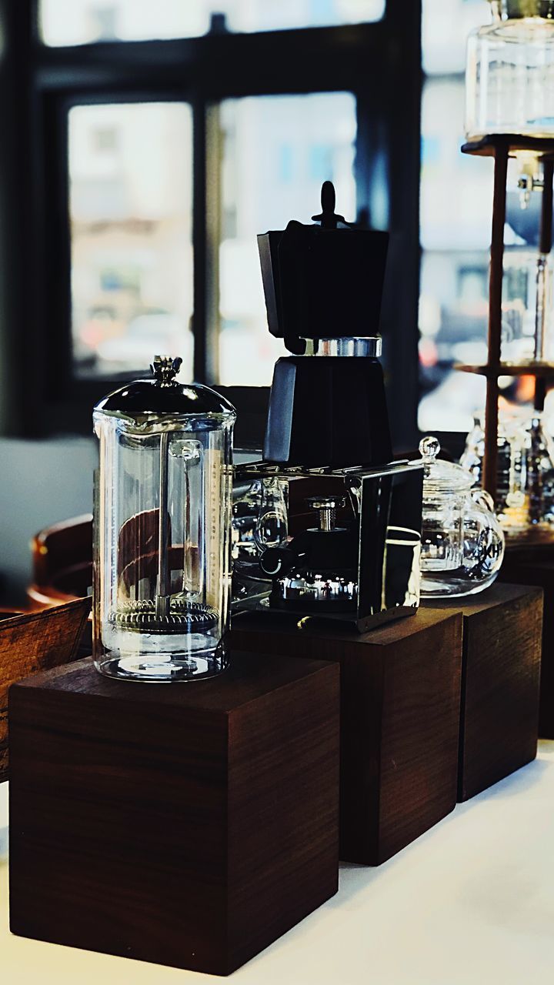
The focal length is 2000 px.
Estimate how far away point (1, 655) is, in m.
1.374
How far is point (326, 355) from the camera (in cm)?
151.1
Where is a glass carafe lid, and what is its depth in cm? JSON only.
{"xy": [442, 471], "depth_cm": 166.9}
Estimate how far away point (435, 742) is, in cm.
150.3
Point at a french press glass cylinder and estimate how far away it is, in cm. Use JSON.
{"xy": [161, 530], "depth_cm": 134.4}
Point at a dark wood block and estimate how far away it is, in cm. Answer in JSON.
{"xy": [172, 809], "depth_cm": 124.9}
